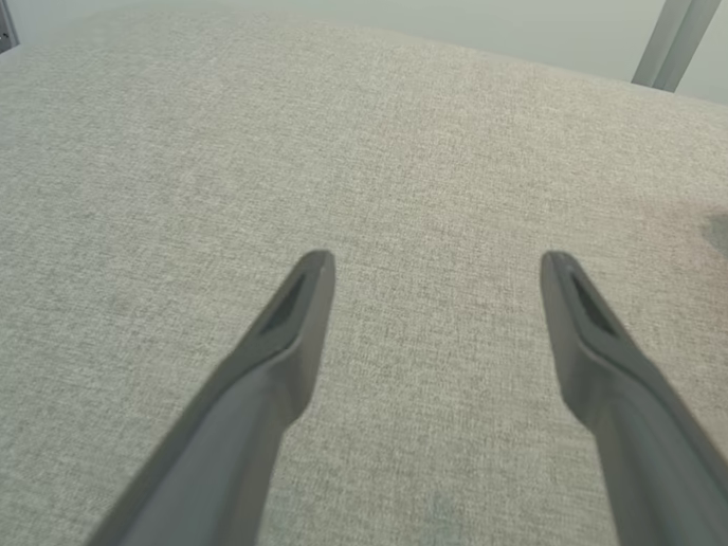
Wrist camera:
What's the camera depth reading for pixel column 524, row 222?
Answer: 9.4 in.
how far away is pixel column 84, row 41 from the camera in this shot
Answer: 14.2 in.
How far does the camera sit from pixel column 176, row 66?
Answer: 12.9 in.
